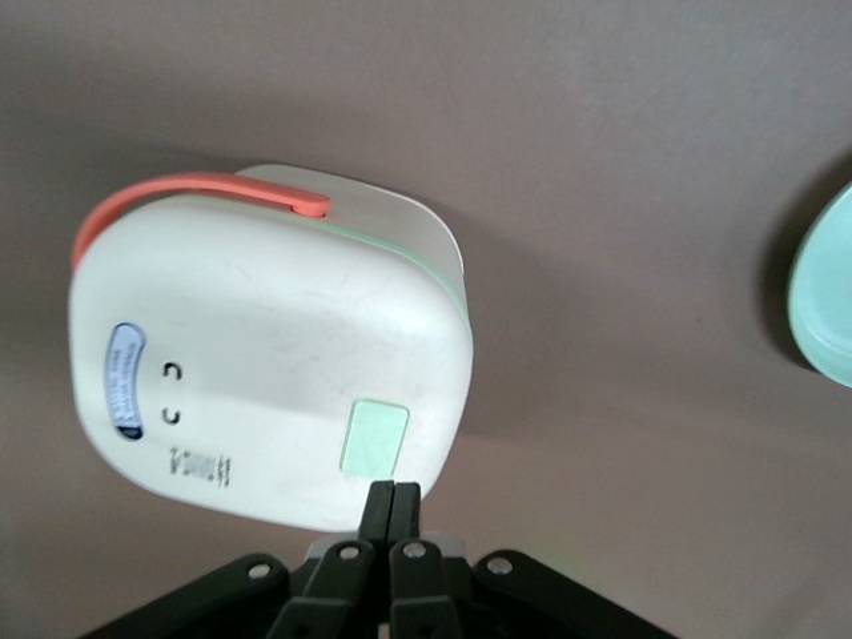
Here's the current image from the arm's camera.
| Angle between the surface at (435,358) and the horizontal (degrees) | 25 |
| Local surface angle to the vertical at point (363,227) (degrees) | 1 |
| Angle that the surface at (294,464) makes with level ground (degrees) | 1 |
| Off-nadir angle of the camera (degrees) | 25 |
